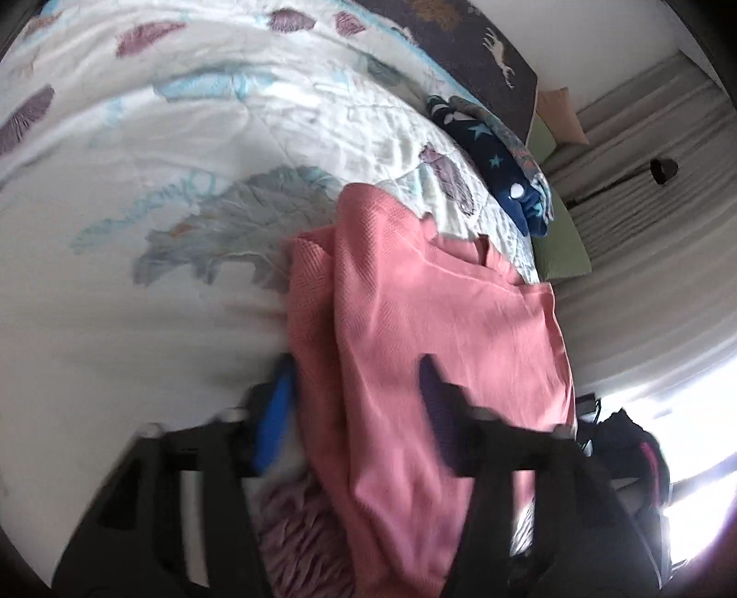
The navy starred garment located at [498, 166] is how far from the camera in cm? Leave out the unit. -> 42.0
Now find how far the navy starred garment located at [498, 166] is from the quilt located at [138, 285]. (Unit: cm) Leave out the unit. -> 51.8
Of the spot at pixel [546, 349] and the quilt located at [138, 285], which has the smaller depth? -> quilt located at [138, 285]
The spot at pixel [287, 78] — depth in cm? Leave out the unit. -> 20.3
